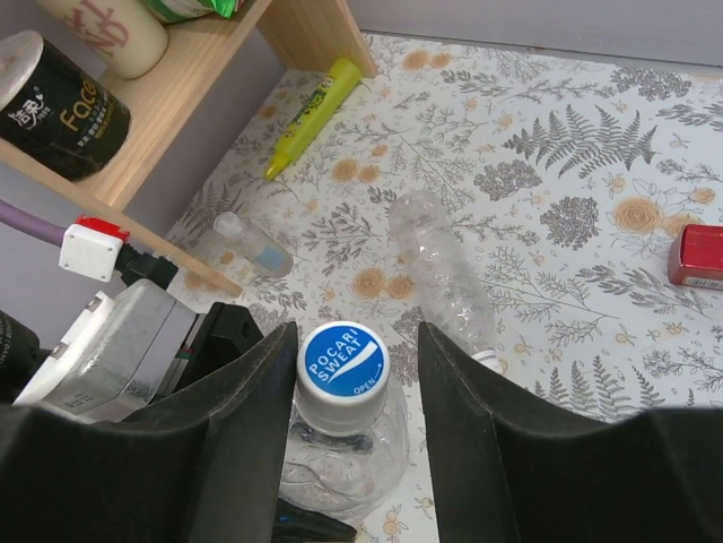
### Farther one, the spot at (453, 431) or the blue-and-white printed cap at (341, 362)? Reply in plain English.
It's the blue-and-white printed cap at (341, 362).

### Depth reading at the spot at (470, 353)? Reply in plain English.
It's roughly 40.4 cm from the lens.

### The spot at (113, 370) or the spot at (590, 387): which one is nearer the camera? Reply in plain English.
Pretty sure it's the spot at (113, 370).

